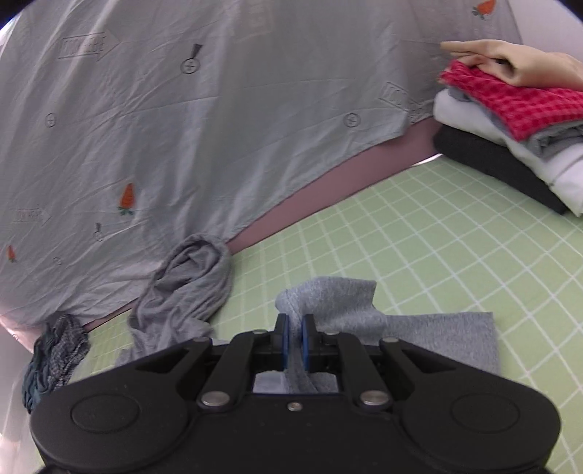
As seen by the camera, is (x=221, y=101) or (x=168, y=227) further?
(x=168, y=227)

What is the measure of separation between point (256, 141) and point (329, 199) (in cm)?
17.2

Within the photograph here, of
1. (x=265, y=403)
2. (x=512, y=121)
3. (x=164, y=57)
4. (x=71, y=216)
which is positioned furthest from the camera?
(x=71, y=216)

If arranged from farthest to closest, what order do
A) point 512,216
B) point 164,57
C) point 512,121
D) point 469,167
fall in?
point 469,167 > point 164,57 > point 512,216 > point 512,121

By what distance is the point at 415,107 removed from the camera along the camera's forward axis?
0.436 meters

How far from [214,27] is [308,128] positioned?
245mm

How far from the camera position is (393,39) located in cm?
33.5

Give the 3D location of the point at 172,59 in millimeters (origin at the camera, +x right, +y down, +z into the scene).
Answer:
(-196, -304, 313)

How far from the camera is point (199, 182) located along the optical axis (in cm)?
46.1

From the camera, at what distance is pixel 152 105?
0.353 metres

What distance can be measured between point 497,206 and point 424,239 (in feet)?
0.404

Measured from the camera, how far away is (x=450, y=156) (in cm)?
42.0

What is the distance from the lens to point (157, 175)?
43.2 cm

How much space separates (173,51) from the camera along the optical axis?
11.98 inches

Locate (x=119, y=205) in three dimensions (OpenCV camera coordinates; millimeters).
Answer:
(-349, -94, 445)

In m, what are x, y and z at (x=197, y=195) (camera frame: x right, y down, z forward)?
(-0.185, -0.107, 0.474)

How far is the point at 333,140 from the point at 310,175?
7.9cm

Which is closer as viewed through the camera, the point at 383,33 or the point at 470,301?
the point at 470,301

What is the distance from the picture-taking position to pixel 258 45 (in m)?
0.337

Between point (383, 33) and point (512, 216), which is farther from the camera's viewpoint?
point (383, 33)

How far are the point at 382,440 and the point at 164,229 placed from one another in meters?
0.538

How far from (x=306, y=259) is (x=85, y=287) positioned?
0.611 metres

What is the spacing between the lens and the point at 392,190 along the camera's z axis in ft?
1.457
